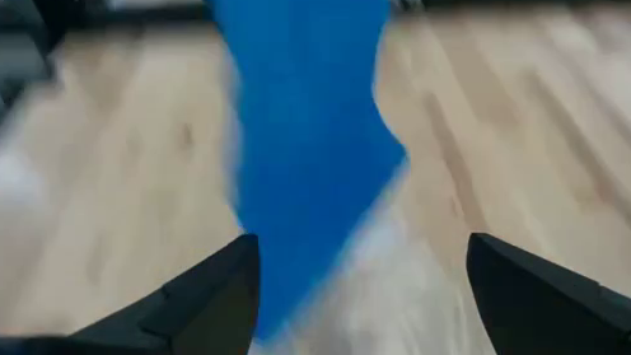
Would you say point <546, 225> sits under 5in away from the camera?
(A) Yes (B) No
(B)
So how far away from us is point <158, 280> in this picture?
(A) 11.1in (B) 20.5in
(A)
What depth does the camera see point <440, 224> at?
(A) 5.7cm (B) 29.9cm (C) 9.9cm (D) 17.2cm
(B)
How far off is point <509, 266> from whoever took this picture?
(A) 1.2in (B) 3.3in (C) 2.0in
(B)
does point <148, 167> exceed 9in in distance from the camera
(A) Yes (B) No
(A)
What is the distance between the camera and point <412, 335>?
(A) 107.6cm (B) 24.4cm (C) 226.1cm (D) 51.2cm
(B)
